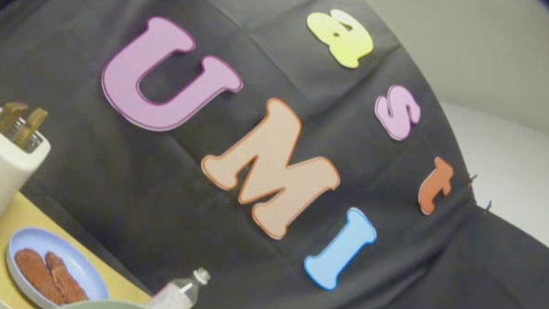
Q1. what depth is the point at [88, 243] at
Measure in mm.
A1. 652 millimetres, roughly.

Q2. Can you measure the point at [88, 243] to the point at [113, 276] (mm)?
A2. approx 149 millimetres

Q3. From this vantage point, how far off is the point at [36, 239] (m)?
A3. The depth is 0.413 metres.

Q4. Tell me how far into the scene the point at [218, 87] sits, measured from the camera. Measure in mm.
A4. 796 millimetres, roughly.

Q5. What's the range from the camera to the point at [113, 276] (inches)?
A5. Depth: 22.8 inches.

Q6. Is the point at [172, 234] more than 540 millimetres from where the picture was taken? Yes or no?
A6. yes

